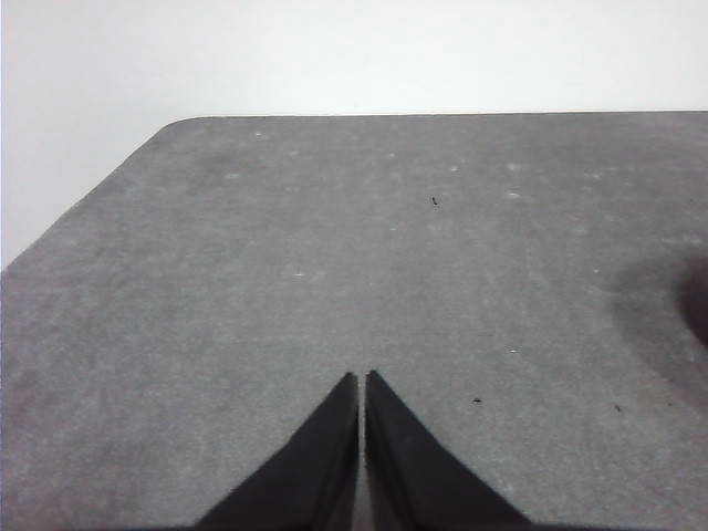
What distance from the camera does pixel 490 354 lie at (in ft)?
0.979

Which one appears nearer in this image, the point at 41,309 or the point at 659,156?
the point at 41,309

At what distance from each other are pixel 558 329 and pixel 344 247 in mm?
172

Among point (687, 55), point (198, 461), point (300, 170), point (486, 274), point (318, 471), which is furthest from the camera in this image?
point (687, 55)

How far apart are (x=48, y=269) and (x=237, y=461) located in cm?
24.6

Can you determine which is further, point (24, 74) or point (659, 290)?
point (24, 74)

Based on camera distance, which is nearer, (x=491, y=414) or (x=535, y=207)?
(x=491, y=414)

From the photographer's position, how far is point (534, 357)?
0.295m

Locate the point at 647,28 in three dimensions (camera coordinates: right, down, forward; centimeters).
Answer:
(36.2, -30.2, 63.9)

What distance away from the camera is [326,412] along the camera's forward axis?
100 mm

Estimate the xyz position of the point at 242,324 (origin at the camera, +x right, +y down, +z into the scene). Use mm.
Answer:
(-77, 38, 325)

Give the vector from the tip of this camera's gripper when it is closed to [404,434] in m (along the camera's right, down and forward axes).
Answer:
(0.007, 0.000, -0.033)

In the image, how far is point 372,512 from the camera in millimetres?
217

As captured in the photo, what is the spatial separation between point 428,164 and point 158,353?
35.5 centimetres

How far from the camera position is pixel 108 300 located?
349mm

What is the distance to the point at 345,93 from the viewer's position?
0.679 meters

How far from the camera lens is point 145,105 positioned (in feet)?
2.252

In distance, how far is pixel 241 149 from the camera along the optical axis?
59.9 centimetres

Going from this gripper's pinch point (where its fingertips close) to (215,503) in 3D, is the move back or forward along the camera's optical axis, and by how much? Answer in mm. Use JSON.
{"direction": "forward", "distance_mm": 100}

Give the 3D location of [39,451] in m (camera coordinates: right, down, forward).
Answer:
(-0.158, 0.091, 0.246)

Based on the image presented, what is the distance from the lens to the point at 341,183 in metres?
0.510

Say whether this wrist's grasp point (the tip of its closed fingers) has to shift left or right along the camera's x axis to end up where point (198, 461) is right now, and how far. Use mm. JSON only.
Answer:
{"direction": "left", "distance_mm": 79}

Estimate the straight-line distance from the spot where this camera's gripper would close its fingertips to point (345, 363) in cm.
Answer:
17.3

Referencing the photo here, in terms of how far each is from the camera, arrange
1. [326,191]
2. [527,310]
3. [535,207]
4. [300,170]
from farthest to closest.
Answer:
[300,170] > [326,191] > [535,207] > [527,310]

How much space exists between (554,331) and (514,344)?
0.098 ft

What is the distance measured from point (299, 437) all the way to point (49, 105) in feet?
2.512
